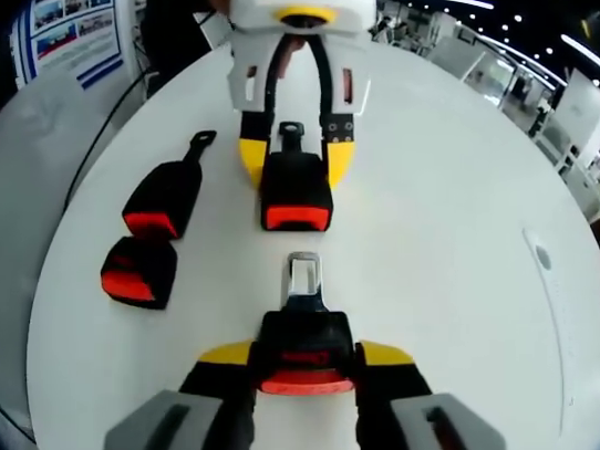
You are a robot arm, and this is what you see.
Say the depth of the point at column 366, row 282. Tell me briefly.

Its depth is about 15.7 cm.

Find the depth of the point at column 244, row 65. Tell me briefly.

Somewhere near 13.2 cm.

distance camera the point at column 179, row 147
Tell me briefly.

The camera is 23.8 cm from the point at column 179, row 147.

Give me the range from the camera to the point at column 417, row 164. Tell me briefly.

About 25.2 cm.

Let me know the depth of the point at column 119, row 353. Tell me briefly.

Somewhere near 10.6 cm.

